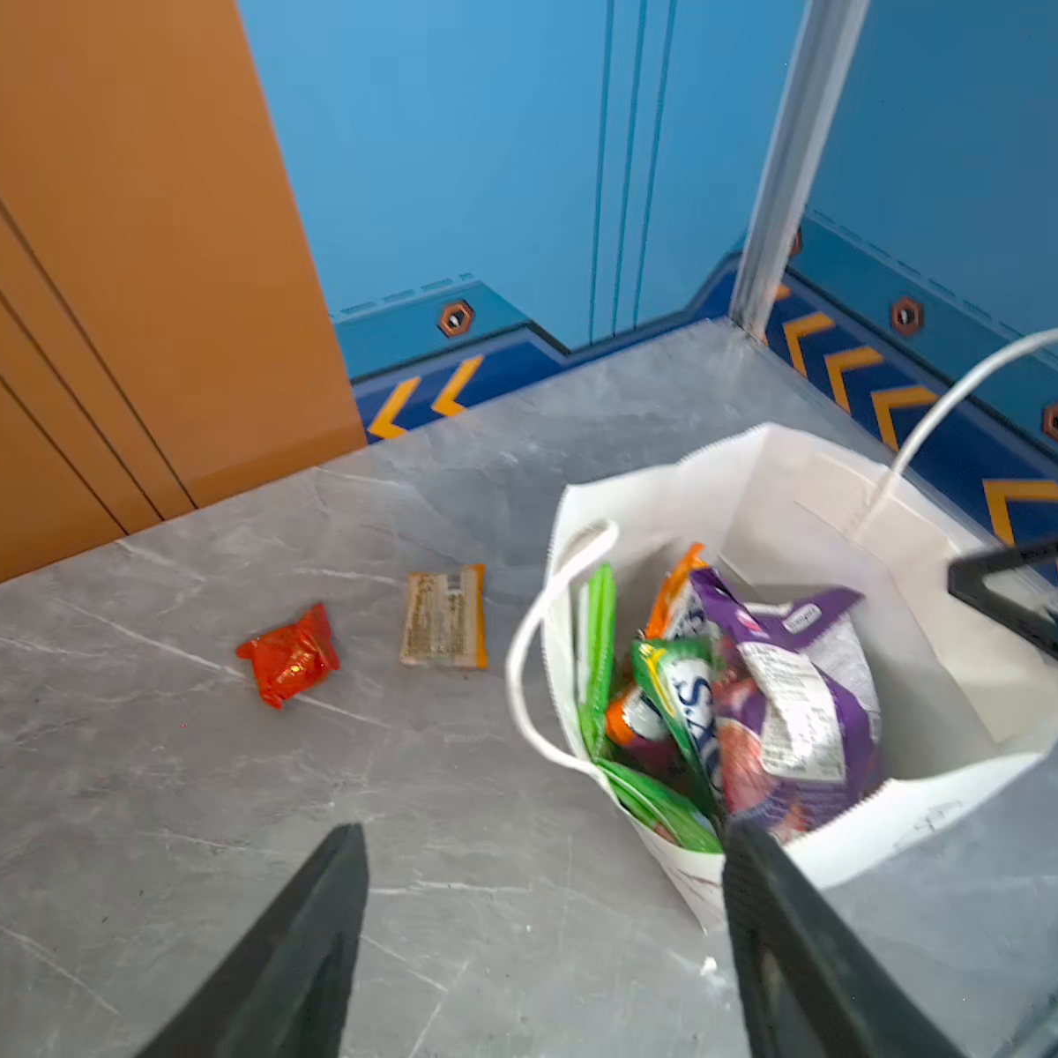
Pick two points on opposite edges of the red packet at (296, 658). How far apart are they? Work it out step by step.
Actual span ≈ 6.4 cm
Opposite edges: (279, 627), (312, 687)
Span in pixels = sqrt((312 - 279)^2 + (687 - 627)^2) = 68 px
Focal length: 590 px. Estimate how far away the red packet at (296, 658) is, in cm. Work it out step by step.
Distance from the camera = focal length * actual span / span in pixels = 590 * 6.4 / 68 = 55.5 cm
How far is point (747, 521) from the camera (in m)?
0.371
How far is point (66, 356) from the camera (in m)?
0.519
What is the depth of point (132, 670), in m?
0.542
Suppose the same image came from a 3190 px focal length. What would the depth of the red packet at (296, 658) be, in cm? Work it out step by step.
Distance from the camera = focal length * actual span / span in pixels = 3190 * 6.4 / 68 = 300.2 cm
